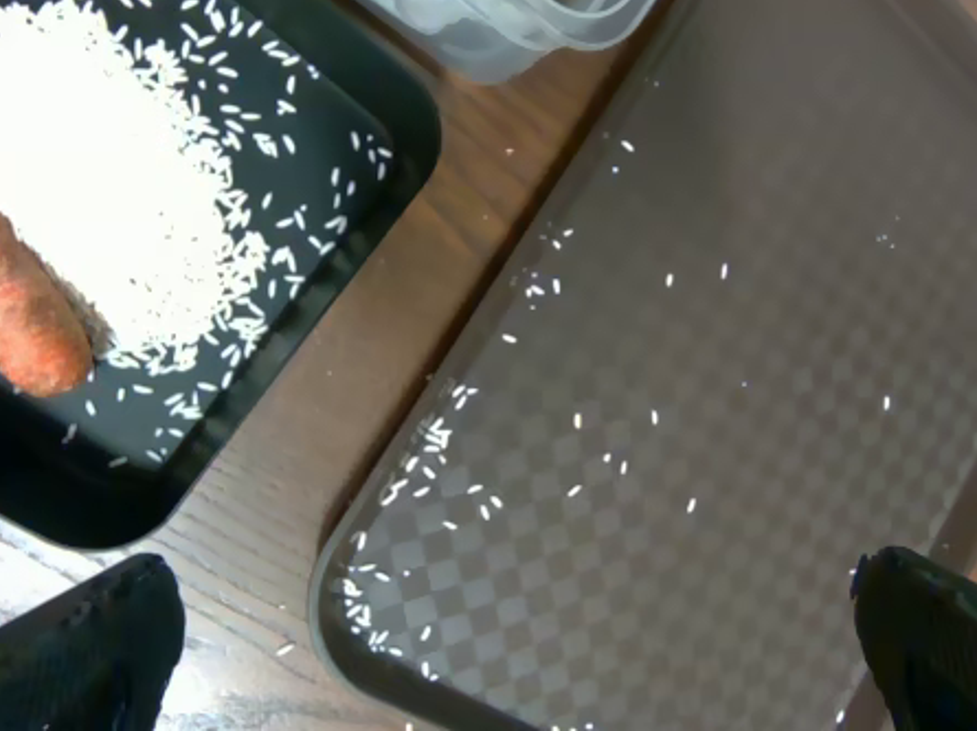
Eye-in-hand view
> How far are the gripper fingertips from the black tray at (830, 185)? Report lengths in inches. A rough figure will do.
12
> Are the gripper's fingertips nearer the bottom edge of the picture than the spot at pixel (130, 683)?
no
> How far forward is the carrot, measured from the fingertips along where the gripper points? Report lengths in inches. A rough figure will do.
5
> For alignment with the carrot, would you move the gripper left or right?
left
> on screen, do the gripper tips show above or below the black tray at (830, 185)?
below
